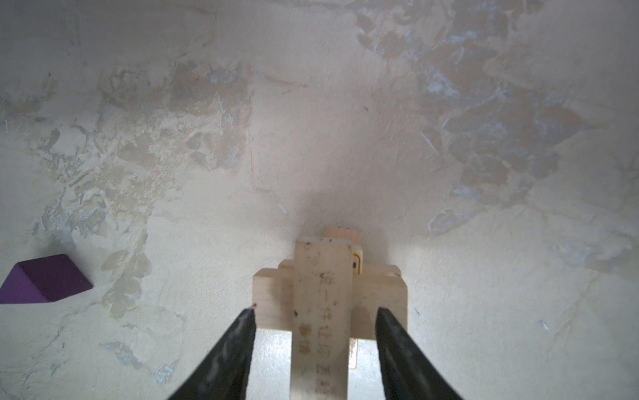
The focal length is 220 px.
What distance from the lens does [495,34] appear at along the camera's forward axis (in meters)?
0.154

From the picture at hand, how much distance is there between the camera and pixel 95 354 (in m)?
0.192

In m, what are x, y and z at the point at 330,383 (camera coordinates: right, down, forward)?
(0.006, 0.071, 0.092)

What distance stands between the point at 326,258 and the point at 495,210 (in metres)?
0.131

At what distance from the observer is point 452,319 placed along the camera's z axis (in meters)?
0.154

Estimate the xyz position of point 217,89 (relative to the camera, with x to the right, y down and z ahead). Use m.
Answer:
(-0.080, -0.081, 0.181)

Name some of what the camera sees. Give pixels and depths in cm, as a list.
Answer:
- tower [321, 294]: 9.2 cm

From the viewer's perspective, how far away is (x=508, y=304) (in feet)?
0.489

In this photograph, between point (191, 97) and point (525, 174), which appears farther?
point (191, 97)

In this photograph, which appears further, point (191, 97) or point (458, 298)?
point (191, 97)

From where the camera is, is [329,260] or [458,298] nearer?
[329,260]

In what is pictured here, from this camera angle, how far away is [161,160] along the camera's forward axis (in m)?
0.187

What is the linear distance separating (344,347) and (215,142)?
0.162 meters

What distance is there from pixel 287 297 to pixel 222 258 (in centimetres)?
9.0

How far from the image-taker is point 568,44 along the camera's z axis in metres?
0.147

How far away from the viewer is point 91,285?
193 mm

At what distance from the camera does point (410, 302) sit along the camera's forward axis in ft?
0.517

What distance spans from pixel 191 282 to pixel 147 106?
142 millimetres
